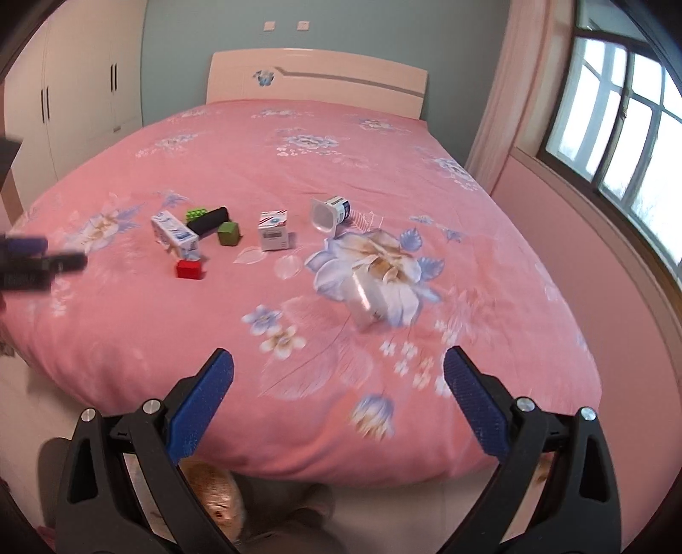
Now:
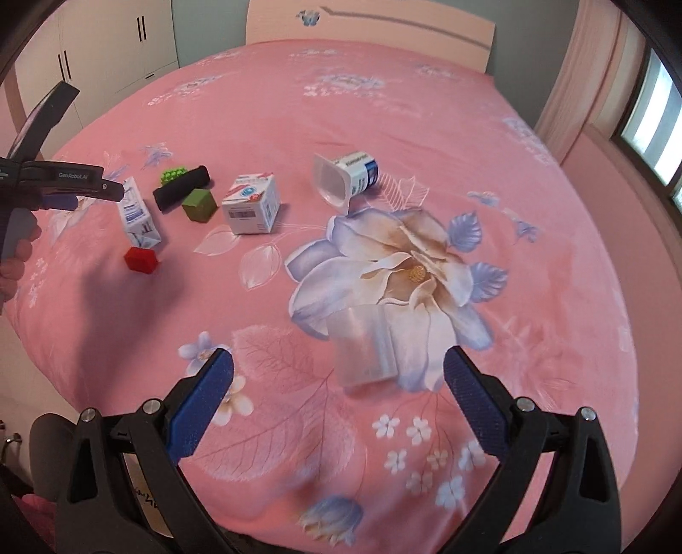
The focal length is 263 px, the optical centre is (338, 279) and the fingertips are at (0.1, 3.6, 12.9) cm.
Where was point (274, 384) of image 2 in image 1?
[316, 326]
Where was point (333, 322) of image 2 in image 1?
[342, 291]
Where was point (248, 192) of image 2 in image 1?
[275, 221]
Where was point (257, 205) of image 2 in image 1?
[284, 228]
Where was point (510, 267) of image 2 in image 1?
[445, 258]
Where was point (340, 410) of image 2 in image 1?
[357, 341]
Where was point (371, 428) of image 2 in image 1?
[379, 350]
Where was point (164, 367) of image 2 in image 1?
[233, 331]
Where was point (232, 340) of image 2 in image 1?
[282, 307]
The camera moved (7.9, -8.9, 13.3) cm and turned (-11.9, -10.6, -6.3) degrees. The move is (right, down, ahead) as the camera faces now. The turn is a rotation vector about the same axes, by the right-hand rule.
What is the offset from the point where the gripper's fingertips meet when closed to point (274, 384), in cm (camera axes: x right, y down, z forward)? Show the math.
Match in image 1: (316, 326)
Lens distortion: small
Corrected for the turn = (316, 326) rotated by (11.9, 10.6, 6.3) degrees = (363, 271)
Shift in y = 271 - 384 = -113 px
Pixels from centre = 271 - 279 = -8 px
Depth = (focal length * move down - pixels from centre * move ahead) / shift = (263 * (-8.9) - (-8) * 13.3) / (-113) = (-2340.7 - (-106.4)) / (-113) = -2234.3 / (-113) = 19.8 cm
Right of the camera: about -5.2 cm
Down from the camera: about 8.6 cm
Offset = (right, down, depth) - fingertips = (-5.2, 8.6, 19.8) - (0.1, 3.6, 12.9) = (-5.3, 5.0, 6.9) cm
Between the fingers? no
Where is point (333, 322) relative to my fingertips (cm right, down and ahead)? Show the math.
Match in image 1: (342, 291)
Lens distortion: small
Corrected for the turn = (342, 291) rotated by (11.9, 10.6, 6.3) degrees = (393, 239)
Shift in y = 239 - 322 = -83 px
Pixels from centre = 239 - 279 = -40 px
Depth = (focal length * move down - pixels from centre * move ahead) / shift = (263 * (-8.9) - (-40) * 13.3) / (-83) = (-2340.7 - (-532)) / (-83) = -1808.7 / (-83) = 21.8 cm
Right of the camera = (x - centre x) * depth / focal length = (333 - 338) * 21.8 / 263 = -0.4 cm
Down from the camera = (y - centre y) * depth / focal length = (322 - 279) * 21.8 / 263 = 3.6 cm
Offset = (right, down, depth) - fingertips = (-0.4, 3.6, 21.8) - (0.1, 3.6, 12.9) = (-0.5, 0.0, 8.9) cm
Between the fingers? no
